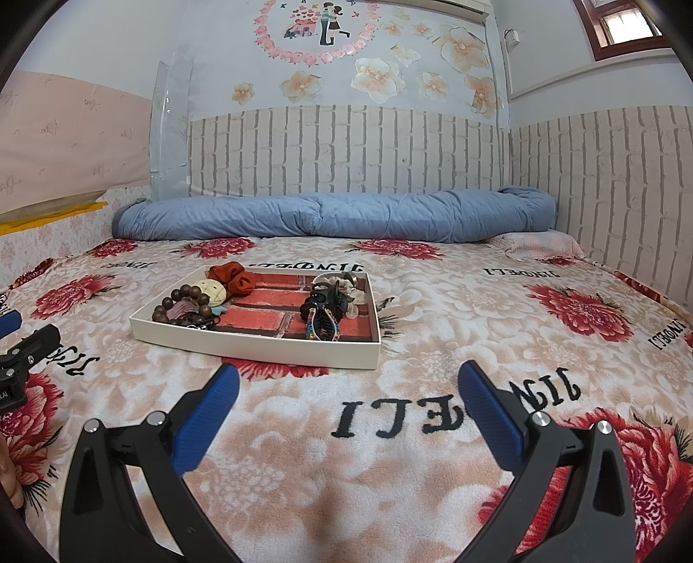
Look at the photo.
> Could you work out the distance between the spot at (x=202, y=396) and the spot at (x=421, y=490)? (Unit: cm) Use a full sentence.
In the real scene, the spot at (x=202, y=396) and the spot at (x=421, y=490) are separated by 15.5 cm, point to point.
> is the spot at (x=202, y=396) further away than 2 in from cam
Yes
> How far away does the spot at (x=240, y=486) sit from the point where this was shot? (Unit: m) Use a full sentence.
Looking through the camera, the spot at (x=240, y=486) is about 0.130 m away.
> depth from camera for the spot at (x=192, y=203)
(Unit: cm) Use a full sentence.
In this image, the depth of the spot at (x=192, y=203) is roughly 95.1 cm.
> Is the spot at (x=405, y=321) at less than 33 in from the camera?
Yes
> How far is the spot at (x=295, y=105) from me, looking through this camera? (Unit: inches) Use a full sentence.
Measured from the camera, the spot at (x=295, y=105) is 44.6 in away.
